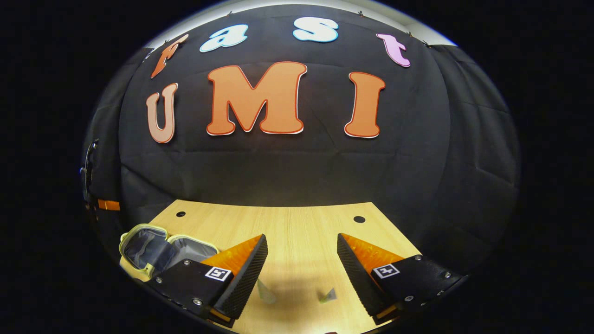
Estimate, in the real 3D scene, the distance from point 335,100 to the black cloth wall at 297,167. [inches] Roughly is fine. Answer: 13 inches
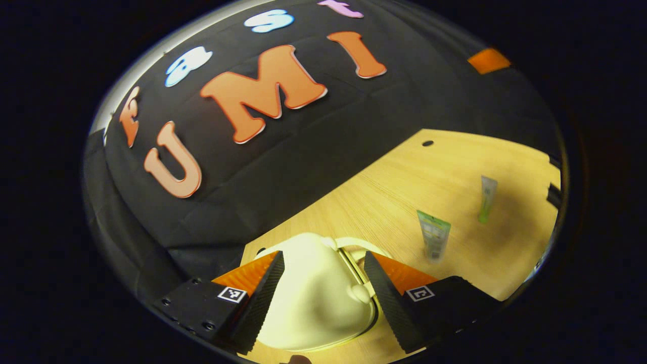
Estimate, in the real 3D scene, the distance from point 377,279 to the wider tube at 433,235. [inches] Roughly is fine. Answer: 6 inches
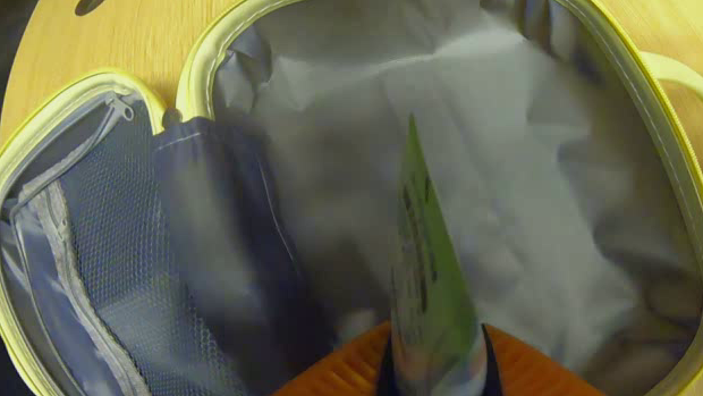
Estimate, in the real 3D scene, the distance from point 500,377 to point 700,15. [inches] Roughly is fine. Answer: 17 inches
